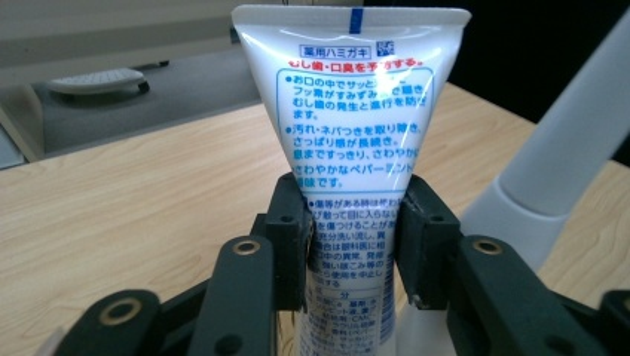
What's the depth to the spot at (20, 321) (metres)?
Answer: 0.194 m.
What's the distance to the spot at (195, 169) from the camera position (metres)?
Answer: 0.307 m.
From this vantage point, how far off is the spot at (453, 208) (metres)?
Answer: 0.280 m.
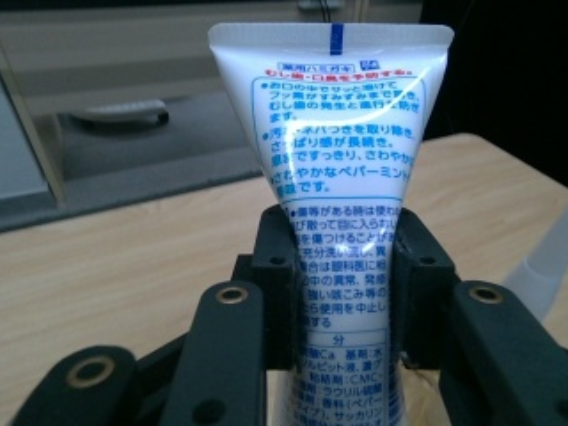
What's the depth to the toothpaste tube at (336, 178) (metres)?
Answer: 0.087 m.
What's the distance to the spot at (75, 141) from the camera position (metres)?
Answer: 1.574 m.
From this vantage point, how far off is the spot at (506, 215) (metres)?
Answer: 0.439 m.
